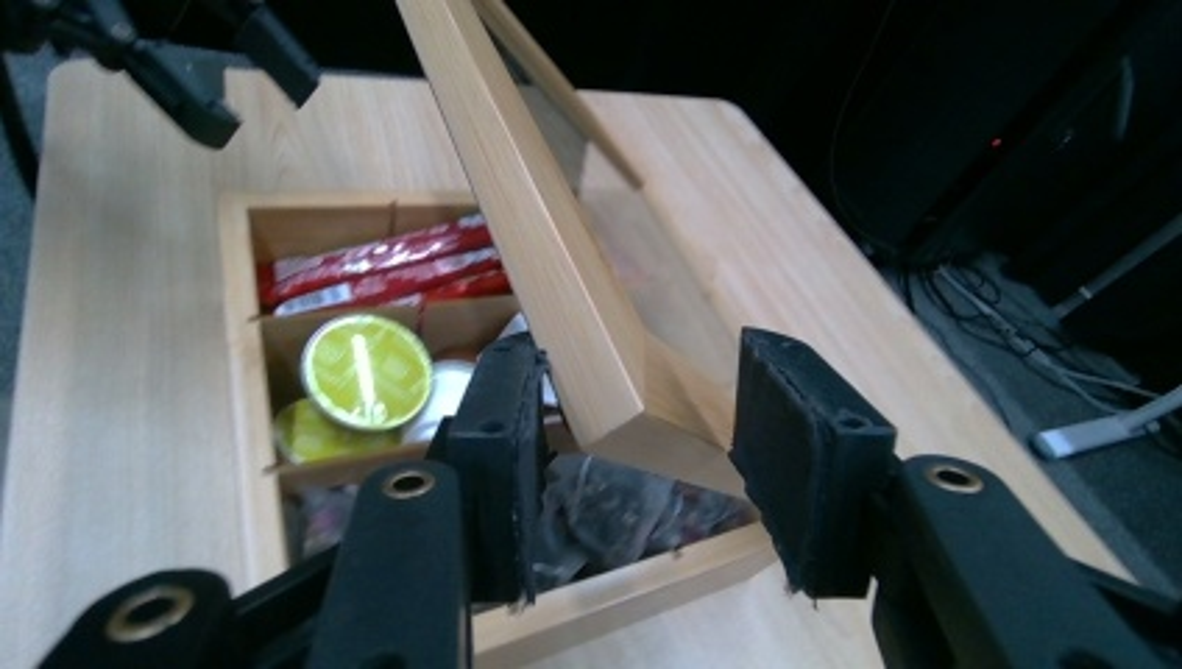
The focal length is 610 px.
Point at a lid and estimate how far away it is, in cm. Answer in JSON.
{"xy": [366, 358], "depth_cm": 25.5}
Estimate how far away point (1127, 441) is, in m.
1.63
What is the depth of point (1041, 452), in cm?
147.6
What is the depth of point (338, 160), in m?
0.43
